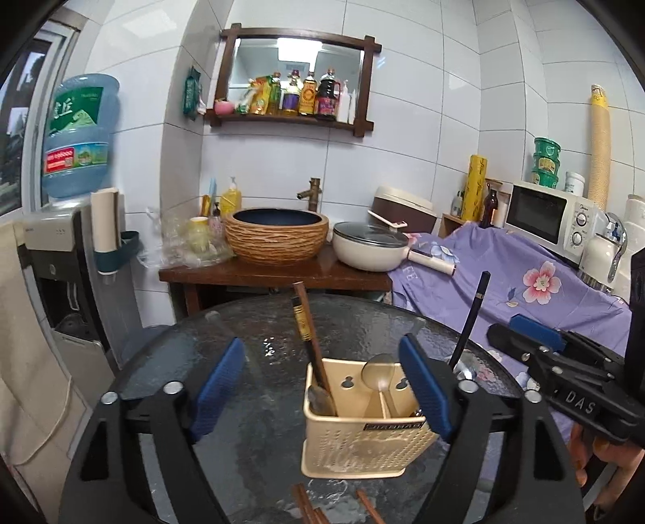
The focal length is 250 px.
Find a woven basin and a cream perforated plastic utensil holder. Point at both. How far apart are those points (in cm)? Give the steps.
Woven basin: at (263, 235), depth ~ 73.9 cm
Cream perforated plastic utensil holder: at (348, 444), depth ~ 18.4 cm
Difference across the image ~ 33.6 cm
Depth difference = 73.9 - 18.4 = 55.5 cm
Distance = sqrt(difference across the image**2 + depth difference**2) = sqrt(33.6**2 + 55.5**2) = 64.9 cm
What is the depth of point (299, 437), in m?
0.285
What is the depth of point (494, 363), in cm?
44.2
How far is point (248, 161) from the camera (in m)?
1.020
